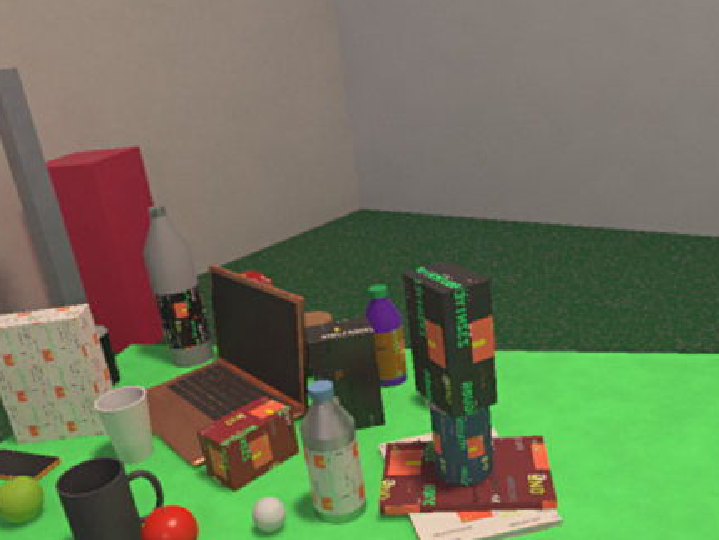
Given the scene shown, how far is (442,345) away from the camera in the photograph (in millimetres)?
831

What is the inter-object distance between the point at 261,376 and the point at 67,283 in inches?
55.68

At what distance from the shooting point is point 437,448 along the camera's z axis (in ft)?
2.973

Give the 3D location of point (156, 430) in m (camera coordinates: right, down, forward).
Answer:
(-0.333, 0.263, 1.163)

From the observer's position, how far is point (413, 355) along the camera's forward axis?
0.909 m

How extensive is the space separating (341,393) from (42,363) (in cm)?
49.2

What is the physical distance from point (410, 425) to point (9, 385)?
0.658 m

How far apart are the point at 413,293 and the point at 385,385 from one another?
0.400 metres

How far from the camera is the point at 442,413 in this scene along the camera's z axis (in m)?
0.876

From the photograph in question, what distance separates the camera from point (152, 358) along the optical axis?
4.861 ft

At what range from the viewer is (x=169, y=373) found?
139.9 cm

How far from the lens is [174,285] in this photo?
1363 mm

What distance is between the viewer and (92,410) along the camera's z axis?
118.0 centimetres

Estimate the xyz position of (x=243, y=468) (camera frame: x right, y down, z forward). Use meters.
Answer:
(-0.163, 0.279, 0.994)
